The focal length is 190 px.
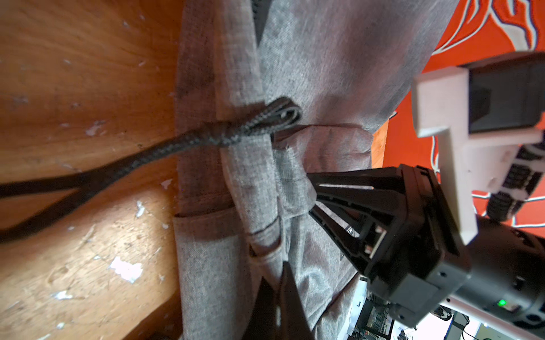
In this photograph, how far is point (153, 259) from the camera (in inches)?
4.62

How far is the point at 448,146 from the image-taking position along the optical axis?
0.380ft

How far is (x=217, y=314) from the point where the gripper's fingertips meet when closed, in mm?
60

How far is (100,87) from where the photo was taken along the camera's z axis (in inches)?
3.37

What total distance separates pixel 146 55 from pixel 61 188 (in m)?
0.068

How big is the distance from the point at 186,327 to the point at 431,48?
0.312 metres

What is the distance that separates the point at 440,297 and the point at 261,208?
0.136 metres

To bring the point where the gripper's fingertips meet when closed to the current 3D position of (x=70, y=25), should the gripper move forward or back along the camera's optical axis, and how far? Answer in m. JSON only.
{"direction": "back", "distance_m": 0.018}

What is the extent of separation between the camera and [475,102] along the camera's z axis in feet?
0.345

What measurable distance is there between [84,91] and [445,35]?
0.721m

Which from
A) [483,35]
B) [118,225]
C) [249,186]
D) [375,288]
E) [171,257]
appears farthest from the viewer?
[483,35]

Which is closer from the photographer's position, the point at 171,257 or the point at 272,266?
the point at 272,266

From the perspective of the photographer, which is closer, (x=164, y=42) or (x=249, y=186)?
(x=249, y=186)

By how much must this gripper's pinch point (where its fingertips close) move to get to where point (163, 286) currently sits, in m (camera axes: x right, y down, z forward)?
(-0.073, 0.024, 0.031)

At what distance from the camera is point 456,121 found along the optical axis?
0.110 meters

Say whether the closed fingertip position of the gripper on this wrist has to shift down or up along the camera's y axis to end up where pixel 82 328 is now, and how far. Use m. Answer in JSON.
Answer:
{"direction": "down", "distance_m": 0.027}

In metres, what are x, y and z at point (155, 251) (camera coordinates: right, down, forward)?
(-0.074, 0.050, 0.117)

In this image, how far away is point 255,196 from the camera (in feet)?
0.266

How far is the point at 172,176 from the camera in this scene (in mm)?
117

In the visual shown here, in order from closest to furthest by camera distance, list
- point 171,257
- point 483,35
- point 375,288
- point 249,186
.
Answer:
point 249,186 < point 171,257 < point 375,288 < point 483,35

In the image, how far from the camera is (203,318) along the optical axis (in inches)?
4.65

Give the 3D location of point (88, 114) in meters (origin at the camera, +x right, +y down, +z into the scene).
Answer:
(-0.083, -0.021, 0.084)

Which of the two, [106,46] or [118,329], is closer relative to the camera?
[106,46]

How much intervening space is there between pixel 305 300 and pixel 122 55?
25.7cm

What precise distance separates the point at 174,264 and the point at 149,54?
12.0 cm

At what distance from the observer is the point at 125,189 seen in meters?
0.100

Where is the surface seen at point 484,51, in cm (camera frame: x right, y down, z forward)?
(50.2, -25.3, 45.8)
